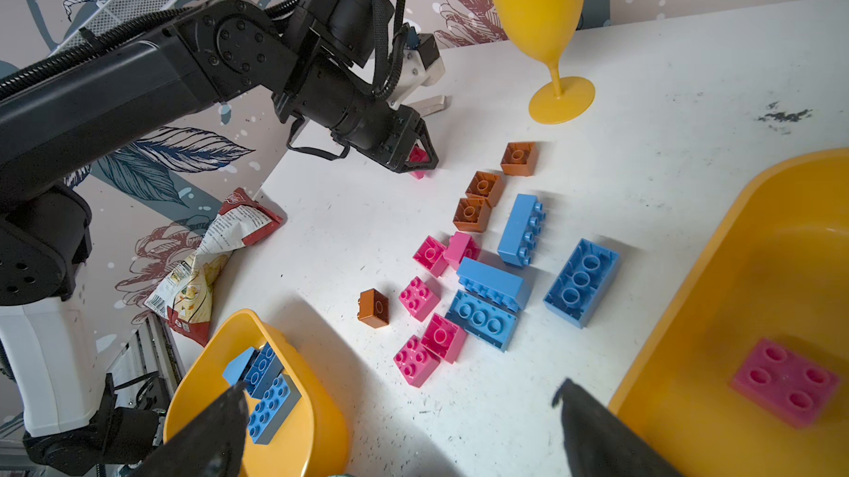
If both were identical tools, which would look larger to this wrist camera, the pink brick at column 778, row 380 or the blue brick at column 572, row 298?

the pink brick

Dragging the pink brick at column 778, row 380 to the right in the image: away from the centre or toward the centre?

away from the centre

Viewing this photo on a small screen that starts at the top and scrolls down, which of the brown-orange studded plastic brick at column 520, row 158 or the pink brick at column 778, row 380 comes into view last?

the pink brick

If a robot cleared objects in order of distance from the camera, farthest first, would the pink brick at column 778, row 380 be cleared before the brown-orange studded plastic brick at column 520, row 158?

no

If an outpainting tool extended the scene outward past the pink brick at column 778, row 380, away from the brown-orange studded plastic brick at column 520, row 158, which border would grow, right or left?

right

When handing tools across in bottom-to-top image order, which of the blue brick at column 572, row 298 or the pink brick at column 778, row 380 passes over first?

the pink brick

